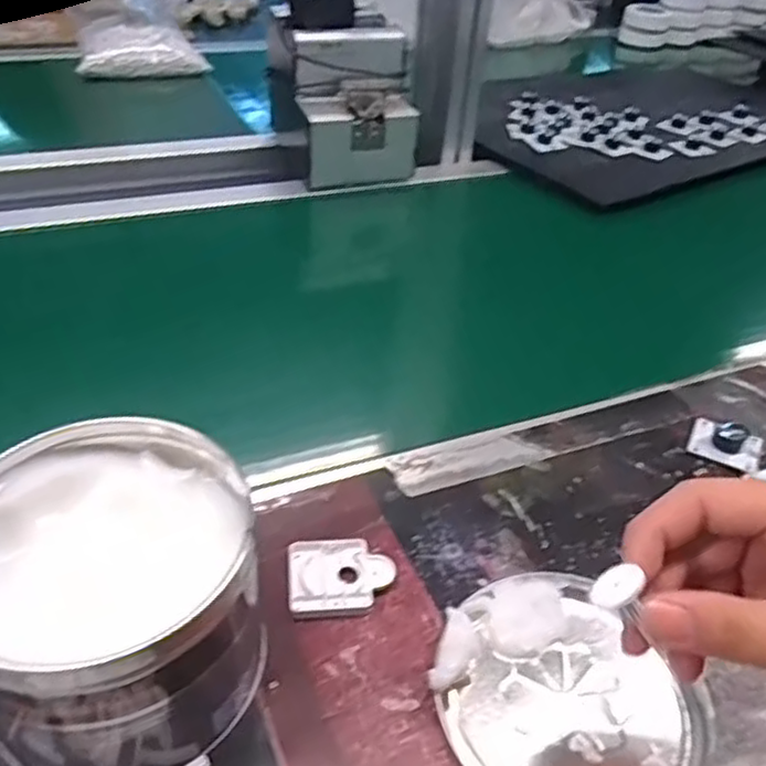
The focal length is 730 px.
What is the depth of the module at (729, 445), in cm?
50.0
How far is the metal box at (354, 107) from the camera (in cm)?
79.7
